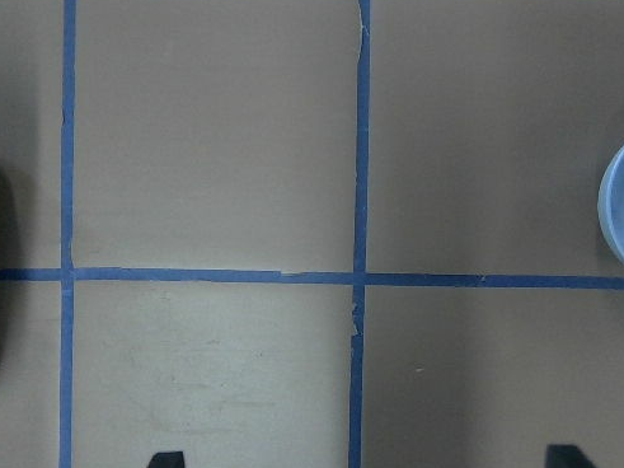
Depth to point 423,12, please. 48 cm, roughly.
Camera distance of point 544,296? Somewhere near 48 cm.
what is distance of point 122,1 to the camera It's roughly 48 cm from the lens.
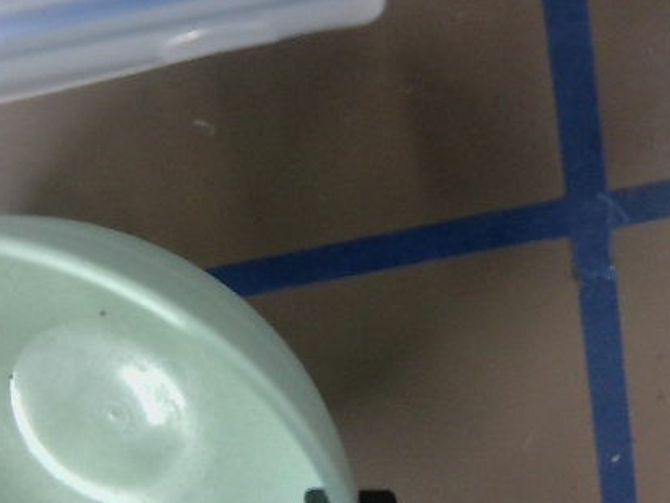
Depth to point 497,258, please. 19 cm, roughly.
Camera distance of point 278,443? Somewhere near 17 cm.
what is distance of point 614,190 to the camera It's roughly 19 cm from the lens.
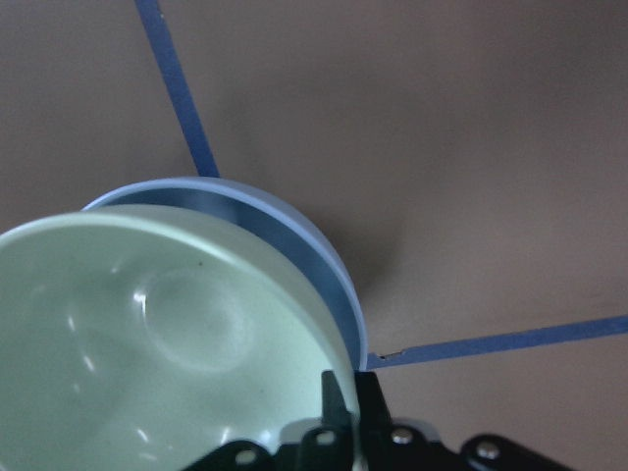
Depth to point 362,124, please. 20 cm, roughly.
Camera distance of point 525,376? Somewhere near 23 cm.
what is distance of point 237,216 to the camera It's roughly 21 cm from the lens.
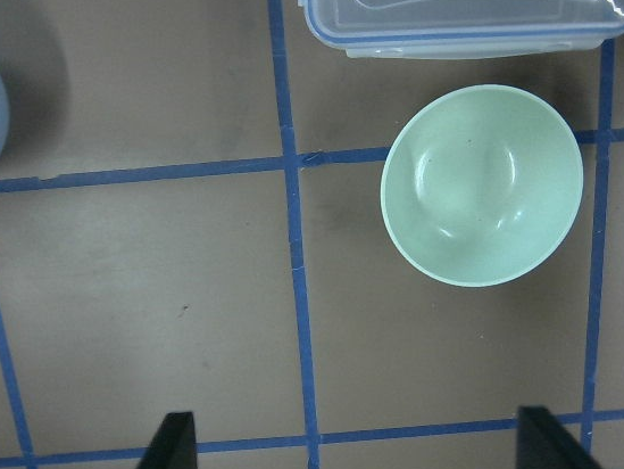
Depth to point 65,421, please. 45 cm, roughly.
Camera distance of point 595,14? Somewhere near 31 cm.
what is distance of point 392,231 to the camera It's roughly 35 cm from the lens.
